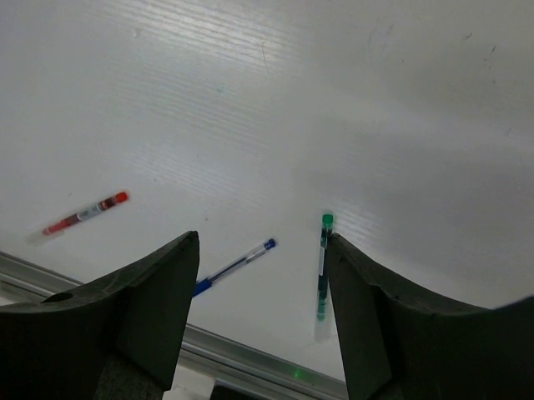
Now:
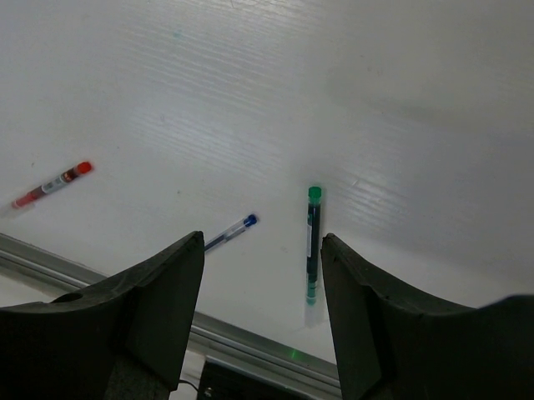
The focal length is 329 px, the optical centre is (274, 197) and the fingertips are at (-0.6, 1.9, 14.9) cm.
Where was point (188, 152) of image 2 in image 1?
[219, 185]
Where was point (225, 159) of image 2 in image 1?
[250, 191]
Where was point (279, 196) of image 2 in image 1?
[297, 222]
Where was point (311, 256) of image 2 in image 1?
[323, 274]
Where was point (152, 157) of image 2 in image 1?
[186, 188]
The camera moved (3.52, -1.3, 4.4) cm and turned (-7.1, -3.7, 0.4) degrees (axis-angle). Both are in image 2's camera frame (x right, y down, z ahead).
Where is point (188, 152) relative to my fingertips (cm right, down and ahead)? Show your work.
Same point in image 1: (219, 185)
Lens distortion: small
Without the rotation = (219, 185) rotated by (7.1, 3.7, -0.4) degrees = (240, 144)
Shift in x = 240 - 188 = 52 px
Pixels from centre = 240 - 274 = -34 px
Depth = (focal length * move right - pixels from centre * move ahead) / shift = (329 * 3.52 - (-34) * 4.4) / 52 = (1158.08 - (-149.6)) / 52 = 1307.68 / 52 = 25.1 cm
Right of the camera = (x - centre x) * depth / focal length = (188 - 274) * 25.1 / 329 = -6.6 cm
Down from the camera = (y - centre y) * depth / focal length = (152 - 197) * 25.1 / 329 = -3.4 cm
From the fingertips = (right, down, depth) - fingertips = (-6.6, -3.4, 25.1) - (-0.6, 1.9, 14.9) = (-6.0, -5.3, 10.2) cm
If I closed now, would that point be between the fingertips? no
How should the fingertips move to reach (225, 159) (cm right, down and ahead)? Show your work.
Same point in image 1: (250, 191)
Lens distortion: small
Without the rotation = (250, 191) rotated by (7.1, 3.7, -0.4) degrees = (271, 150)
Shift in x = 271 - 225 = 46 px
Pixels from centre = 271 - 274 = -3 px
Depth = (focal length * move right - pixels from centre * move ahead) / shift = (329 * 3.52 - (-3) * 4.4) / 46 = (1158.08 - (-13.2)) / 46 = 1171.28 / 46 = 25.5 cm
Right of the camera = (x - centre x) * depth / focal length = (225 - 274) * 25.5 / 329 = -3.8 cm
Down from the camera = (y - centre y) * depth / focal length = (159 - 197) * 25.5 / 329 = -2.9 cm
From the fingertips = (right, down, depth) - fingertips = (-3.8, -2.9, 25.5) - (-0.6, 1.9, 14.9) = (-3.2, -4.8, 10.6) cm
If I closed now, would that point be between the fingertips? no
